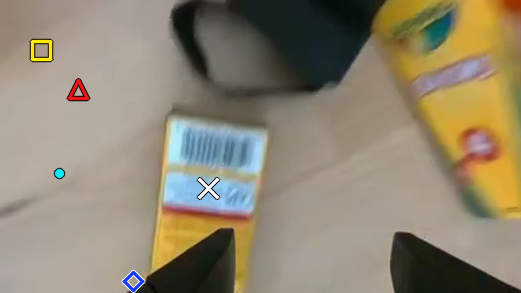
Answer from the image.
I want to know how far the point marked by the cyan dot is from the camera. 18.0 cm, roughly.
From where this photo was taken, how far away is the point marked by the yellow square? Its depth is about 17.2 cm.
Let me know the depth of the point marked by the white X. Its depth is about 16.9 cm.
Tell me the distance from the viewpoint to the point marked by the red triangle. 17.7 cm from the camera.
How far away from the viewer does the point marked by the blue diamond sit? Maybe 19.3 cm.
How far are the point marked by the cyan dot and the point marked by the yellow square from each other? I get 5.0 cm.
